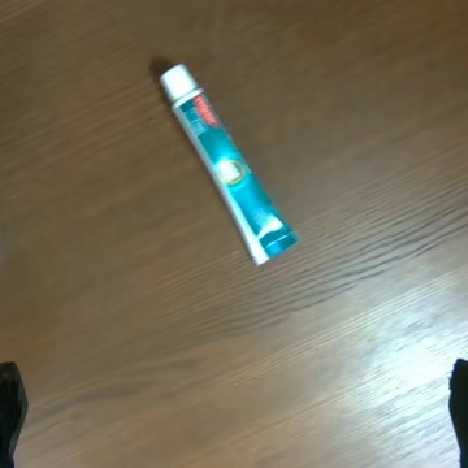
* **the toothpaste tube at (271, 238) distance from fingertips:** 21.1 cm
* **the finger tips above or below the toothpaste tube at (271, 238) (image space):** below
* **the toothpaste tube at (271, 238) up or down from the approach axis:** down
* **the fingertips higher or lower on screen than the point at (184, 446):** higher
